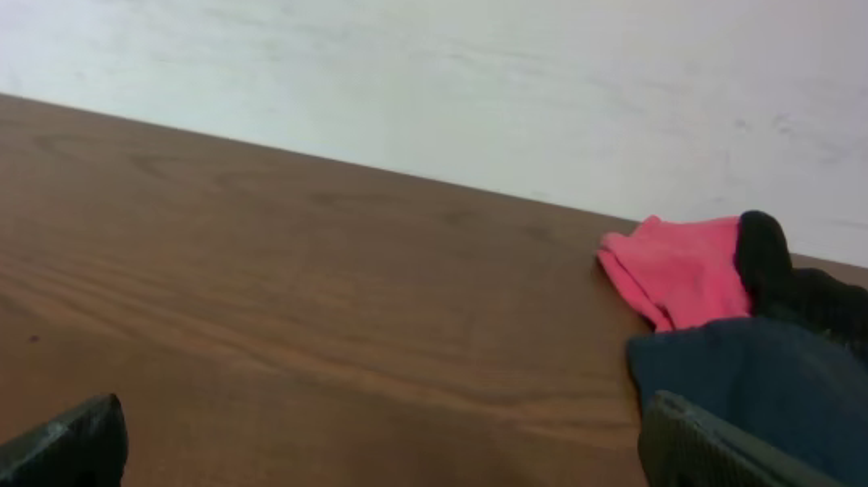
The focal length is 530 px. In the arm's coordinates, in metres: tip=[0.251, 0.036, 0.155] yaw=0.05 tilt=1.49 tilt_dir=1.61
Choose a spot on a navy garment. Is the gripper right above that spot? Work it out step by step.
Navy garment: pixel (762, 373)
Where the gripper would land: below the image
Gap right in the image ≈ 0.252 m
Gap up in the image ≈ 0.177 m
Image right, in the arm's axes = (cos(yaw), sin(yaw)) = (cos(0.05), sin(0.05)) = (0.999, 0.050)
Image up, in the arm's axes = (-sin(yaw), cos(yaw)) = (-0.050, 0.999)
Move = gap right × image right + gap up × image up = 0.252 × (0.999, 0.050) + 0.177 × (-0.050, 0.999) = (0.243, 0.189) m
Target = tip + move = (0.251, 0.036) + (0.243, 0.189) = (0.494, 0.225) m
Distance to move = √(0.243² + 0.189²) = 0.308 m
Lined up (within 0.02 m)? 0.308 ≥ 0.02, so no
